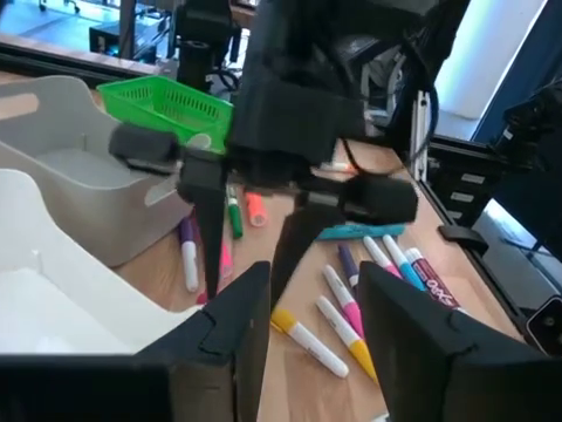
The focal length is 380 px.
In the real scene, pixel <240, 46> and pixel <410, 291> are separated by 56.0 cm, point to point.
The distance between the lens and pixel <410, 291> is 8.4 cm.
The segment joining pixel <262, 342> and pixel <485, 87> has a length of 395.0 cm.
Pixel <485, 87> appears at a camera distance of 339.0 cm.
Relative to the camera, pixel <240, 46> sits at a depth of 57.0 cm.
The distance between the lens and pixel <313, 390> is 25.4 cm.
